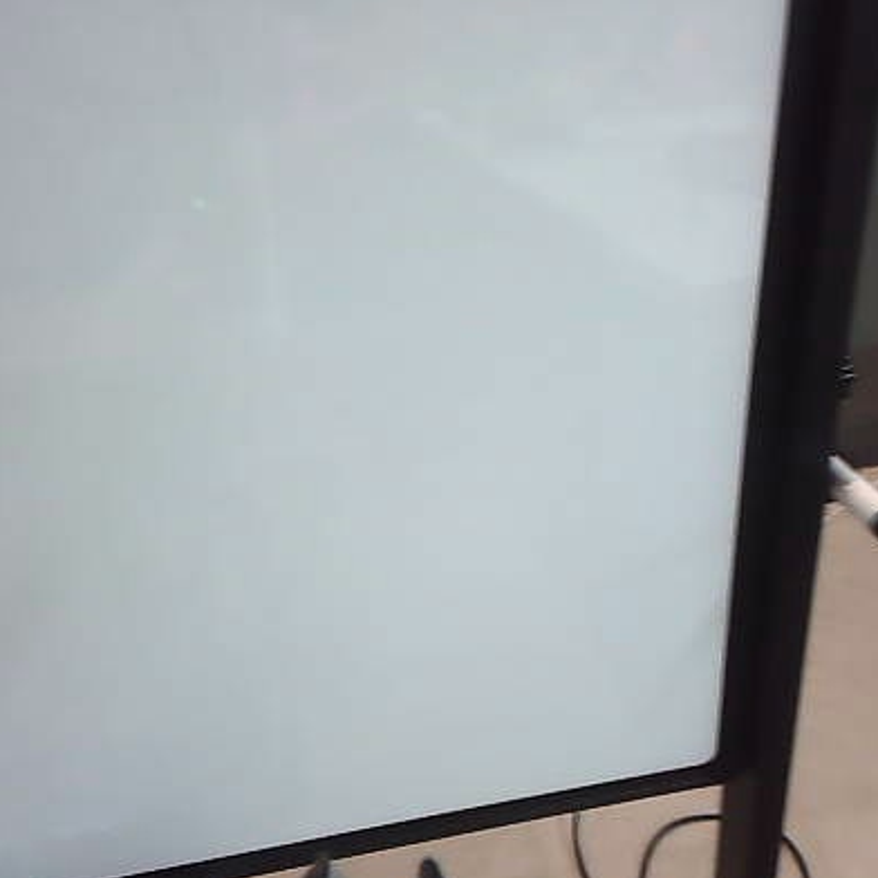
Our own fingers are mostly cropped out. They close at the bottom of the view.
left/right distance from the fingertips to the black post at (841,12)

right 13.7 centimeters

how far in front of the tool tip is the whiteboard at (251,323), along the approach

30.4 centimeters

Which direction and how far sideways to align the fingertips with the whiteboard at (251,323)?

left 8.3 centimeters

Forward gap along the tool axis between gripper tips and the black post at (841,12)?

35.1 centimeters

